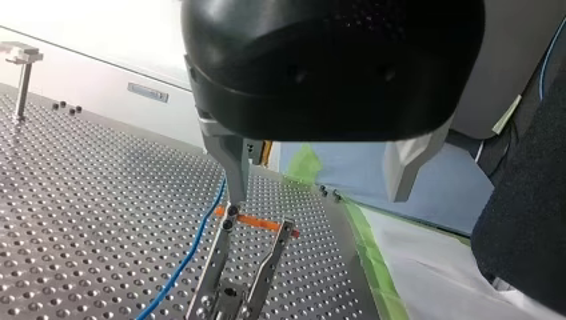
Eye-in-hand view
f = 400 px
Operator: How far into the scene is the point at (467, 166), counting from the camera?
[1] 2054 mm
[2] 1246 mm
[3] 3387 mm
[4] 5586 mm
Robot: [2]
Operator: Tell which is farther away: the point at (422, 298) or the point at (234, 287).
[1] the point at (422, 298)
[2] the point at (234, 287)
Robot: [1]
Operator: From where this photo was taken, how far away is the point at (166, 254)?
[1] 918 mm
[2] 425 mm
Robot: [2]
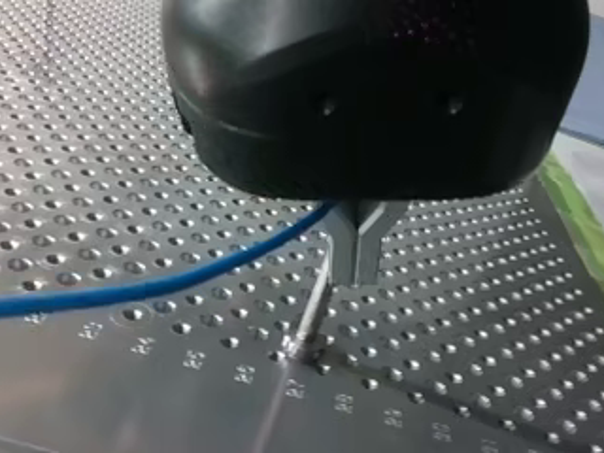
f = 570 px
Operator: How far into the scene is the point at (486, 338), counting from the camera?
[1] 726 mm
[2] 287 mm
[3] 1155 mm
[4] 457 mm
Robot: [2]
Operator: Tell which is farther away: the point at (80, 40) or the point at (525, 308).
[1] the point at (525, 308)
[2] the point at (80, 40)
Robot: [2]
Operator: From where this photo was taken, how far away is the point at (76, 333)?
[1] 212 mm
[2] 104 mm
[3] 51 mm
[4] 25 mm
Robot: [1]
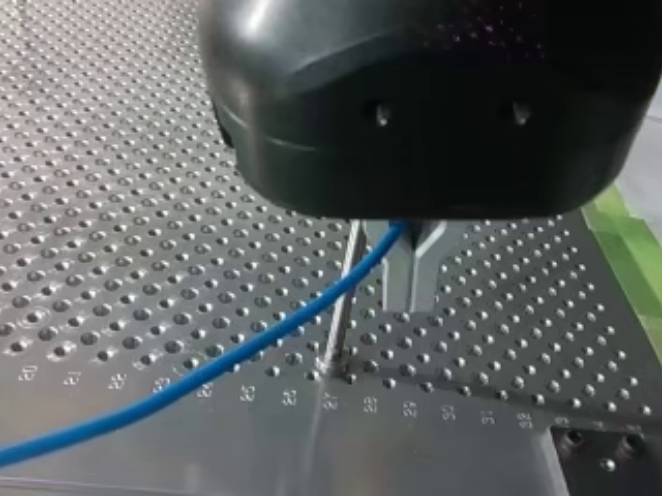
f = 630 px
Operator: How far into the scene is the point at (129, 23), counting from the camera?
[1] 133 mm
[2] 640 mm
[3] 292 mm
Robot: [2]
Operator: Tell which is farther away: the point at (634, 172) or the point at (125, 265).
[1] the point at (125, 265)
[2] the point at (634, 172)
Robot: [2]
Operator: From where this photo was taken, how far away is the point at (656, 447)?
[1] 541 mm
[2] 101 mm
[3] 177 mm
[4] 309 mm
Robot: [4]
